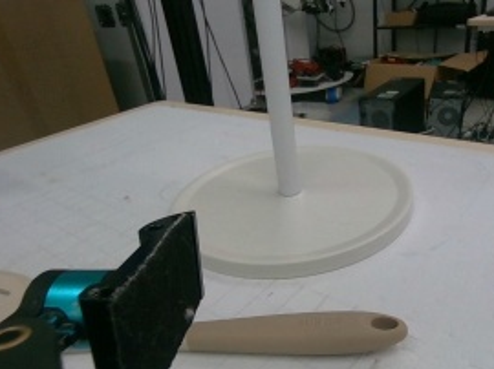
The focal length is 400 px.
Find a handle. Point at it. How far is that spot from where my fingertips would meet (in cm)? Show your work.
Where the fingertips would meet: at (340, 241), depth ~ 11.2 cm
Handle: at (313, 333), depth ~ 20.3 cm
Ahead = object depth - fingertip depth = 20.3 - 11.2 = 9.1 cm
Right of the fingertips ~ -0.7 cm
Down from the fingertips ~ 5.2 cm
Distance = sqrt(ahead**2 + right**2 + down**2) = sqrt(9.1**2 + (-0.7)**2 + 5.2**2) = 10.5 cm
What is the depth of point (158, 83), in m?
1.445
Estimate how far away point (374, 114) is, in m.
1.735
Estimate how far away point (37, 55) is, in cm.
166.4
